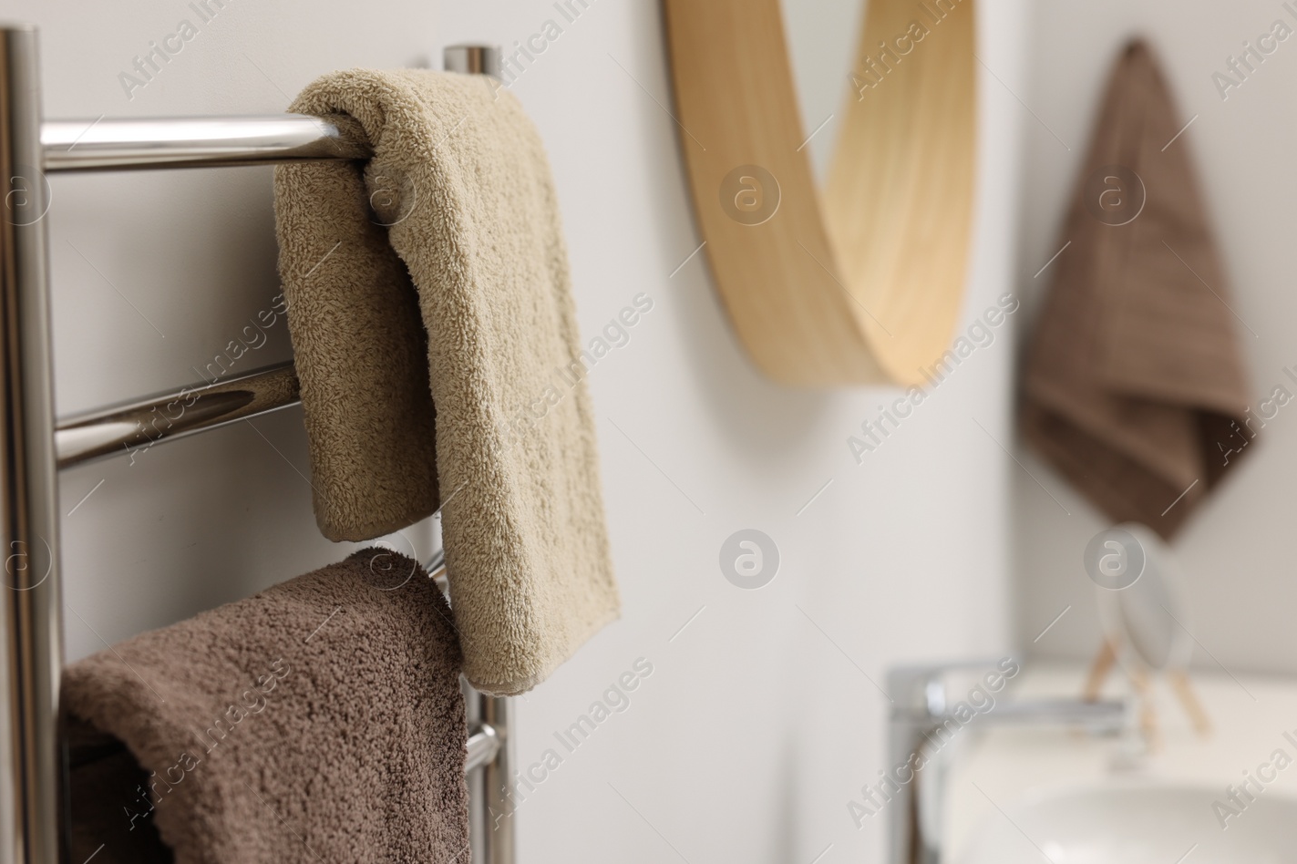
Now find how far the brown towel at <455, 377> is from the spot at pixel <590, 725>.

about 43.7cm

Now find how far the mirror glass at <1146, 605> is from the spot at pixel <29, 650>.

about 153.6cm

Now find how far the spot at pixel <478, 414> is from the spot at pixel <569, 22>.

about 38.6cm

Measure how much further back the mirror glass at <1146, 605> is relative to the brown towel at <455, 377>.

about 118.1cm

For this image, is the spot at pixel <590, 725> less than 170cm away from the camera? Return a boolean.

true

